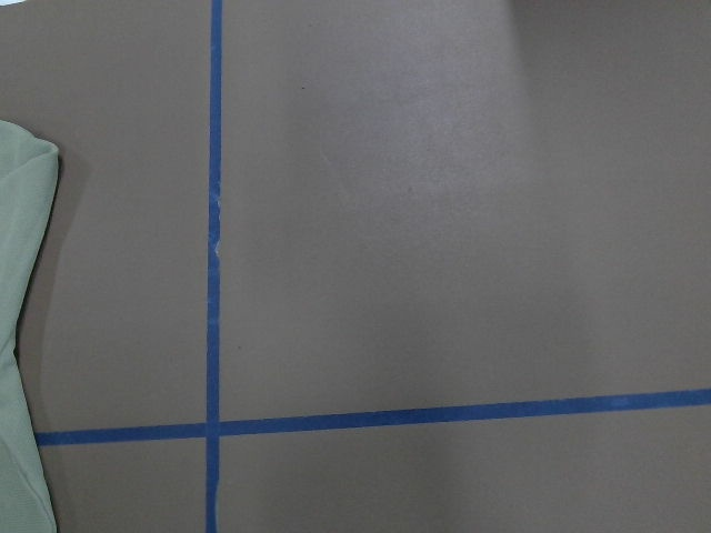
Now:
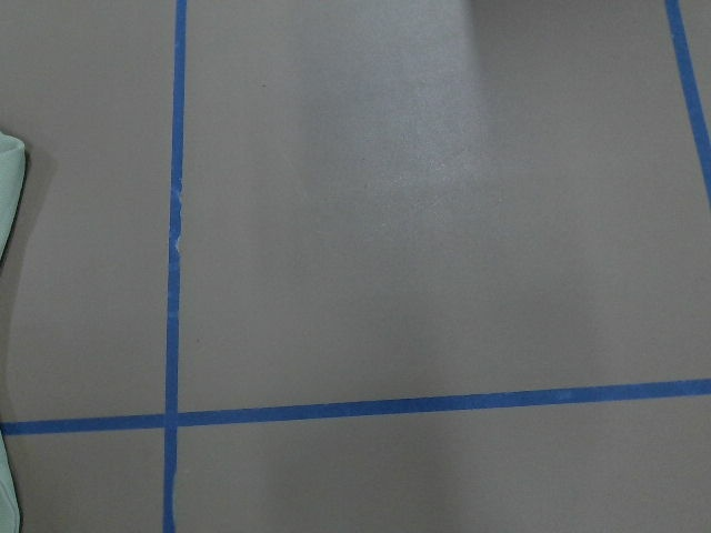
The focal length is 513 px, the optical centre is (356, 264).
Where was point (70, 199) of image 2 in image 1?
[105, 203]
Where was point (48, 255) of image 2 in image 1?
[83, 261]
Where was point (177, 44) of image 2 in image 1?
[212, 47]
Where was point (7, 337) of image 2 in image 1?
[41, 344]
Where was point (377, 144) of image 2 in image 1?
[420, 147]
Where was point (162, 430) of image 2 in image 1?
[204, 439]
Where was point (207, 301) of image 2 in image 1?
[247, 307]
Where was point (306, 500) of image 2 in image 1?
[354, 511]
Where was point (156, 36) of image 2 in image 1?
[191, 38]
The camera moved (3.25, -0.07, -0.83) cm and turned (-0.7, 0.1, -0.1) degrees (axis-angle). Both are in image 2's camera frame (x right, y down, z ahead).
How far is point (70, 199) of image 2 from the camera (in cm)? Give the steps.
Match in image 1: (105, 203)
Lens distortion: small
Corrected for the turn = (105, 203) rotated by (0.7, -0.1, 0.1) degrees = (104, 196)
Shift in x = 104 - 70 = 34 px
Pixels from centre = 104 - 356 = -252 px
Depth = (focal length × move right - pixels from centre × move ahead) / shift = (513 × 3.25 - (-252) × (-0.83)) / 34 = (1667.25 - 209.16) / 34 = 1458.09 / 34 = 42.9 cm
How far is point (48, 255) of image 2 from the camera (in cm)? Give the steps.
Match in image 1: (83, 261)
Lens distortion: small
Corrected for the turn = (83, 261) rotated by (0.7, -0.1, 0.1) degrees = (82, 254)
Shift in x = 82 - 48 = 34 px
Pixels from centre = 82 - 356 = -274 px
Depth = (focal length × move right - pixels from centre × move ahead) / shift = (513 × 3.25 - (-274) × (-0.83)) / 34 = (1667.25 - 227.42) / 34 = 1439.83 / 34 = 42.3 cm
